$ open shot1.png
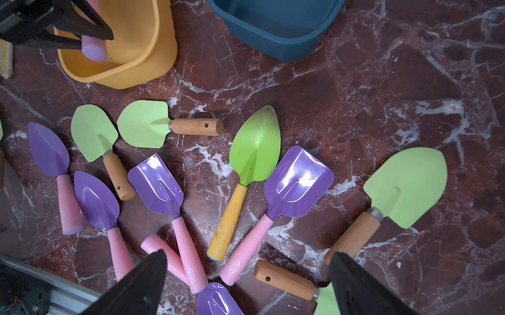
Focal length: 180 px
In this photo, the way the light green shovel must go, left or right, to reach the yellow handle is left.
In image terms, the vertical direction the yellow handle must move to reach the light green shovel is up.
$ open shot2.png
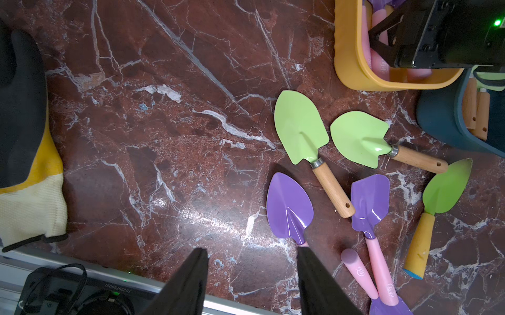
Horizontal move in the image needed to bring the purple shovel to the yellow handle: right.
